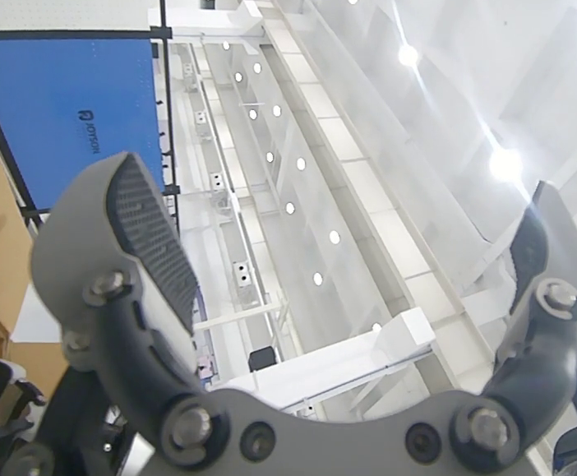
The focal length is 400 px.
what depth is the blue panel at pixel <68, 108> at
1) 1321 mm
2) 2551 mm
2
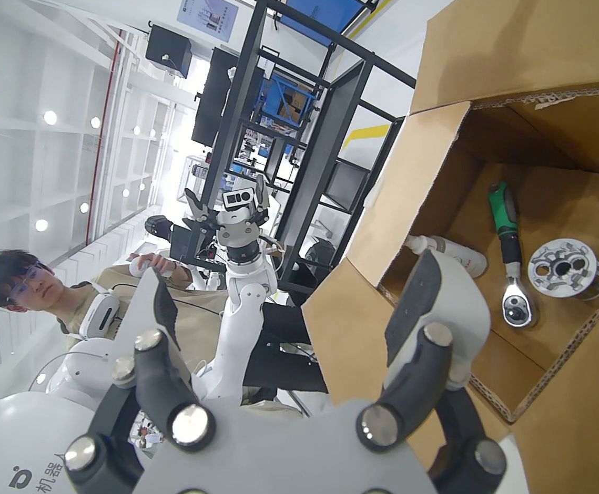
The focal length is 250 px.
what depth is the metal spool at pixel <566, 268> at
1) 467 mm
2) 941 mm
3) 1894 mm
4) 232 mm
4
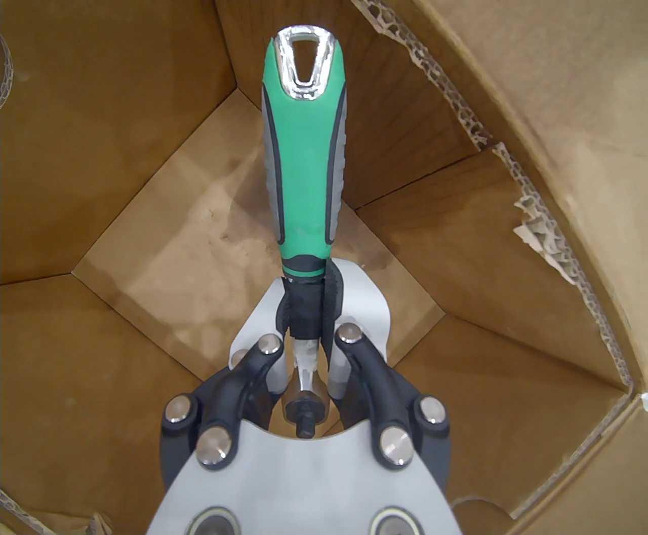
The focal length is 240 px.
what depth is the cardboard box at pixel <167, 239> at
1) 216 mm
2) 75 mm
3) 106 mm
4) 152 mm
1
